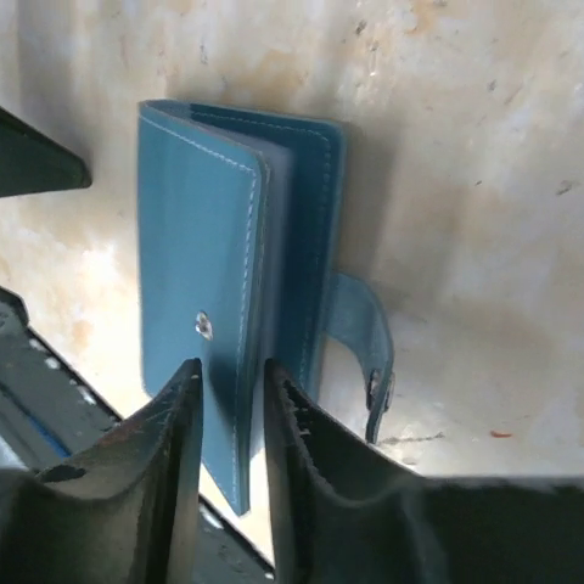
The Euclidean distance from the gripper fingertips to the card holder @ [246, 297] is 3.6cm.
